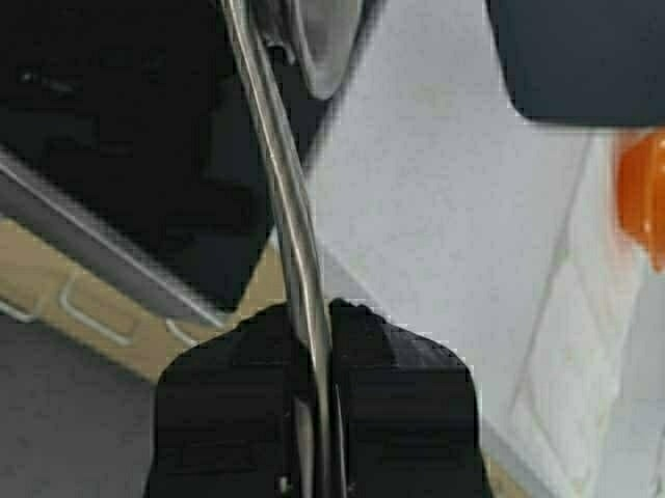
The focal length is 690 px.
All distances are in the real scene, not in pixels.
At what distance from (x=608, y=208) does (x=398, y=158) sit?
0.37 meters

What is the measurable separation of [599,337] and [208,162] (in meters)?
0.56

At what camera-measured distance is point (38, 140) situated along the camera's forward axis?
0.761ft

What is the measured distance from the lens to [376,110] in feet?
1.30

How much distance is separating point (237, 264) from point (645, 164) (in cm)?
54.0

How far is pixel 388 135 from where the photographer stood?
0.40 m

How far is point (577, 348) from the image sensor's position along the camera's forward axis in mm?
649

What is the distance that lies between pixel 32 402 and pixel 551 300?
36.45 inches

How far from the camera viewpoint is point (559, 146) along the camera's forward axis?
577mm

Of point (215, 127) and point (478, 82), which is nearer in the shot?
point (215, 127)

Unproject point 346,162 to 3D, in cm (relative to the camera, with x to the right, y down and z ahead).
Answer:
(0.7, -6.0, 38.0)

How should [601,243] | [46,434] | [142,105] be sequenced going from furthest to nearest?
1. [46,434]
2. [601,243]
3. [142,105]

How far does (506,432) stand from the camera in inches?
20.72

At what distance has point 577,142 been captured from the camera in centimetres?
61.5

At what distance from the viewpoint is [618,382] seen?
2.673 feet

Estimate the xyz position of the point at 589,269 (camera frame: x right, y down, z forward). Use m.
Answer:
(0.244, -0.002, 0.664)

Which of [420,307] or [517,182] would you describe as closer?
[420,307]

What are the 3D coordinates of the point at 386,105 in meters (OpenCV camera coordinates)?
(0.030, -0.096, 0.400)

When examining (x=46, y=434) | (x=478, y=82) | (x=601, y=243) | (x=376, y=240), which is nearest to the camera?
(x=376, y=240)

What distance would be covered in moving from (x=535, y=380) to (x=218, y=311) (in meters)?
0.34

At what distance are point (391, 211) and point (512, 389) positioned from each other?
19.7cm

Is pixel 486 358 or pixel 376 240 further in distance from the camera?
pixel 486 358

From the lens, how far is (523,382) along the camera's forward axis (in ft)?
1.75
